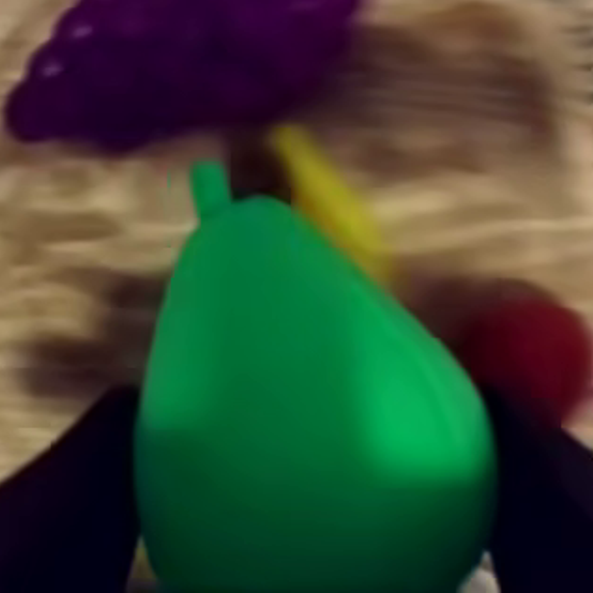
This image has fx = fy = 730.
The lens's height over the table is 22.4 centimetres.
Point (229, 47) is 4.1 centimetres above the table.
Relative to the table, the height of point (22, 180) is 0.0 centimetres.
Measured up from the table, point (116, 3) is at 3.8 centimetres.
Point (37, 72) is 2.3 centimetres above the table.
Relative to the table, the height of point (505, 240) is 0.0 centimetres.
